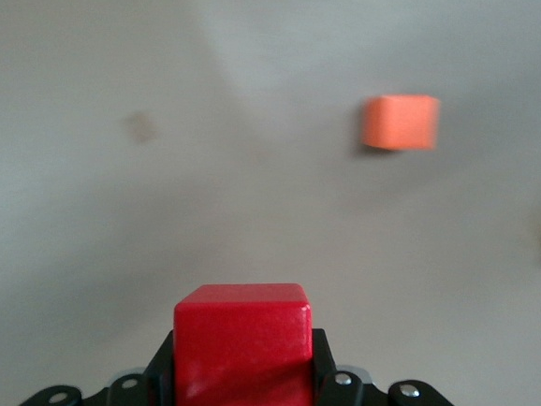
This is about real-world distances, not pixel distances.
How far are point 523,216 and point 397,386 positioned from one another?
0.439 meters

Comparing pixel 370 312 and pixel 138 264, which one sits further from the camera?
pixel 370 312

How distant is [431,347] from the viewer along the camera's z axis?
0.470 metres

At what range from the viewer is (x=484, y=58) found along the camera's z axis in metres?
0.394

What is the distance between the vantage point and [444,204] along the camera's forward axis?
1.398 feet

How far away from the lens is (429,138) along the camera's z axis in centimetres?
35.6

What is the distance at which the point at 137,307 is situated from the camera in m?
0.398

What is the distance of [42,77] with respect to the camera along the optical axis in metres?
0.335

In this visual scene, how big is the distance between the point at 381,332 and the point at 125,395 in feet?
1.333

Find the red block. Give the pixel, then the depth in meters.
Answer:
(241, 347), 0.131 meters

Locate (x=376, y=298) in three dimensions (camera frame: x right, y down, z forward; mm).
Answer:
(130, 118, 441)

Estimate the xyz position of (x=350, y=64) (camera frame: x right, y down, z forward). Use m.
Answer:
(0.082, -0.143, 0.374)

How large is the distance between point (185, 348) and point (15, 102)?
12.84 inches

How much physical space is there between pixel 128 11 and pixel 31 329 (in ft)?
1.123

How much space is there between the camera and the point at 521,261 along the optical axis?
461mm

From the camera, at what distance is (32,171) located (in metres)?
0.351

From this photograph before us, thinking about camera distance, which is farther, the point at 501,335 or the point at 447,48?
the point at 501,335

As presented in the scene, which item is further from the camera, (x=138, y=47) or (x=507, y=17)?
(x=507, y=17)
